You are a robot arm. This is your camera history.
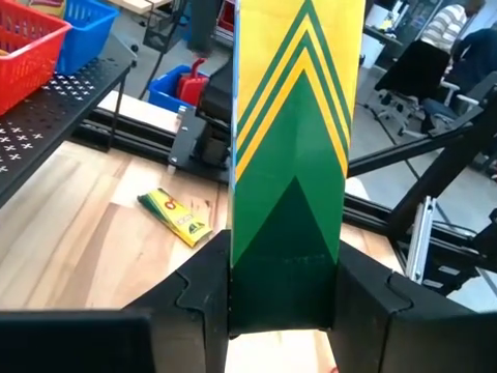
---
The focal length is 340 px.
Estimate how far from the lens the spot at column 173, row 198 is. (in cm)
46.1 centimeters.
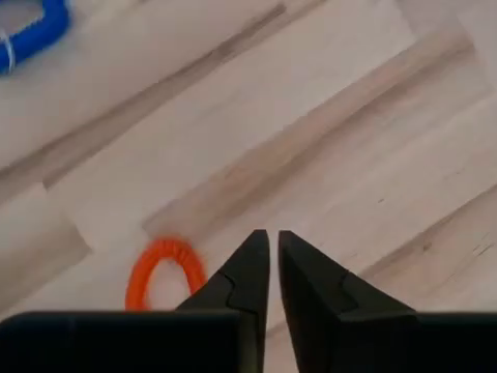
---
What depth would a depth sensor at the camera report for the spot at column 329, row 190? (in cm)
18.4 centimeters.
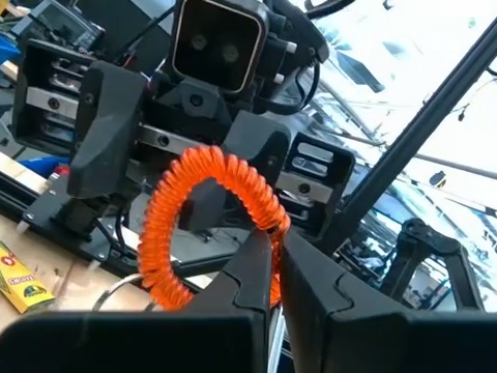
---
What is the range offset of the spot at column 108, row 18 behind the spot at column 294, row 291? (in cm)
405.1 centimeters.
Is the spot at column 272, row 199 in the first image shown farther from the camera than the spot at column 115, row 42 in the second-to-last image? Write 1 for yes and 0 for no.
0
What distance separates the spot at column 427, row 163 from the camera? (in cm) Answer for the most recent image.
411.7 centimeters.
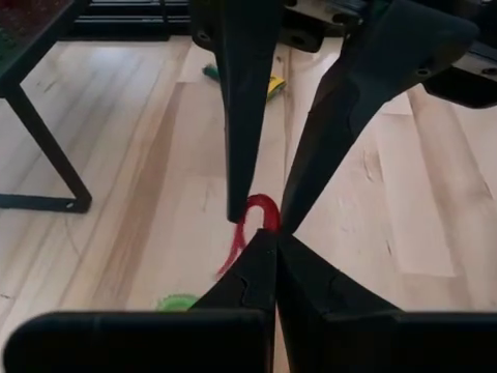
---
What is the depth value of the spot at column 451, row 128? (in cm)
35.4 centimeters.
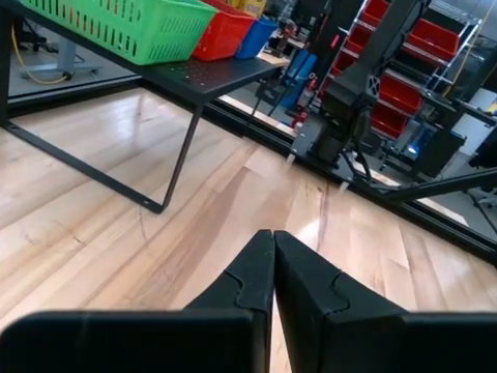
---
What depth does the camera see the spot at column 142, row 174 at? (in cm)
39.4 centimeters.
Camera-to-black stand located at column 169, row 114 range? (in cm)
57.1 centimeters.
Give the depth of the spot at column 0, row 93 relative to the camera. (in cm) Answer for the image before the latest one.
19.9 centimeters.
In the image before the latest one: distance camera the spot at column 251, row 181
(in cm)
10.6 centimeters.
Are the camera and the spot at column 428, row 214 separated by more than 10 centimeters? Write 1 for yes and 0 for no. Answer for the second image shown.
1
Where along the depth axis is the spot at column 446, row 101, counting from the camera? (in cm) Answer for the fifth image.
347.1 centimeters.
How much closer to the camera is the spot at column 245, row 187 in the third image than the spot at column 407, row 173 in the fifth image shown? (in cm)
364.2 centimeters.
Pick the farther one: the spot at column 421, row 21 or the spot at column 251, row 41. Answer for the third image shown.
The spot at column 421, row 21.
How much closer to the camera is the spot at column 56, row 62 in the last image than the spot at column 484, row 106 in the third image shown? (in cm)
61.1 centimeters.
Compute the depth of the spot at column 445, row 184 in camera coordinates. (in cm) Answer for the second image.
18.9 centimeters.
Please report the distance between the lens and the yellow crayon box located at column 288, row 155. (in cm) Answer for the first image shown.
7.9 centimeters.
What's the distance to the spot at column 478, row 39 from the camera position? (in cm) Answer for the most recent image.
381.4 centimeters.
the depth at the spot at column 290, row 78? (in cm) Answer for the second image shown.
17.5 centimeters.
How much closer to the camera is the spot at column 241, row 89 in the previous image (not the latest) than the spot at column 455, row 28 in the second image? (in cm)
7.5 centimeters.
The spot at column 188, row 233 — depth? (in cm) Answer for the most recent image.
34.1 centimeters.
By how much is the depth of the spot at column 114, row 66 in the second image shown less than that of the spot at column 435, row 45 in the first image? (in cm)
338.2 centimeters.
